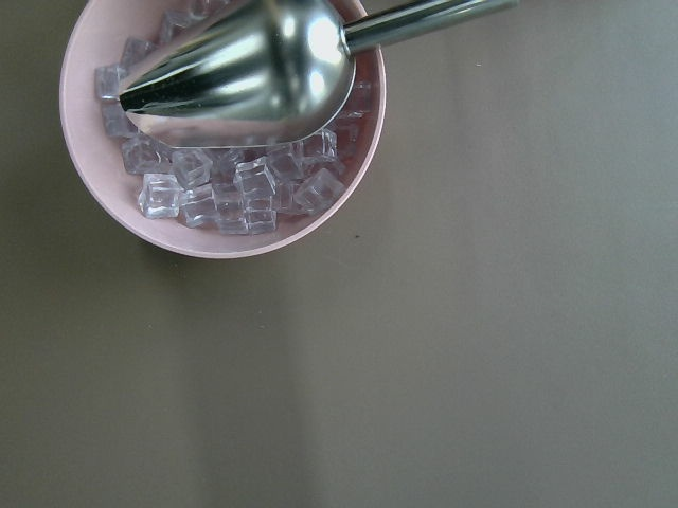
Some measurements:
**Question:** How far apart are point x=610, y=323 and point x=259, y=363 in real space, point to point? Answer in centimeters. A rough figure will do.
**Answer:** 28

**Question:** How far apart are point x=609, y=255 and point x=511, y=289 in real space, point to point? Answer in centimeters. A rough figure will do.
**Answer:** 8

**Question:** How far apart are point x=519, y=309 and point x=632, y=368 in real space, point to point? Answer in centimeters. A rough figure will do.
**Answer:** 10

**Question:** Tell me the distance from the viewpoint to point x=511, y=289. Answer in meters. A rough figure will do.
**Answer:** 0.39

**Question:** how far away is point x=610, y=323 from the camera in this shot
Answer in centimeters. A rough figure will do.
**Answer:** 38

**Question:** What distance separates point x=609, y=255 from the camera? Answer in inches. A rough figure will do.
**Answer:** 15

